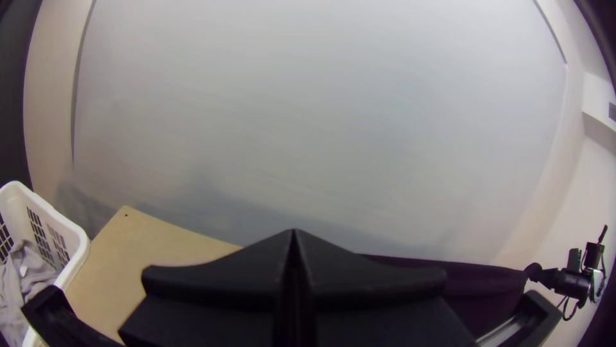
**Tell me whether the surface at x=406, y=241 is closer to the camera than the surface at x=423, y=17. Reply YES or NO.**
NO

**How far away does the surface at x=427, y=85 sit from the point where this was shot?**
40.8 cm

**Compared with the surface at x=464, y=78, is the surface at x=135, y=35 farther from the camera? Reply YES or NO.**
NO

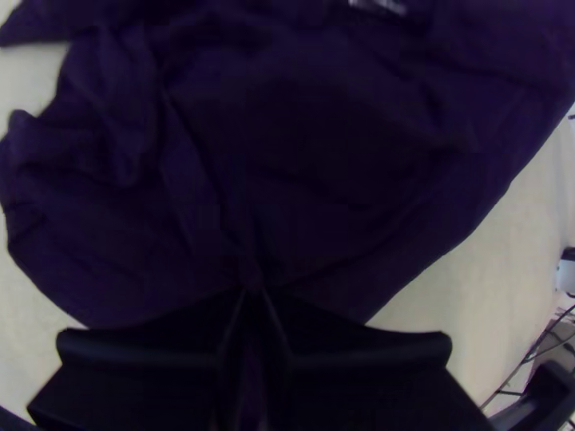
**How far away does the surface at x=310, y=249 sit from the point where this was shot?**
13.2 cm

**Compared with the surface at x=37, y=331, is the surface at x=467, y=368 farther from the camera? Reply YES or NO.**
YES

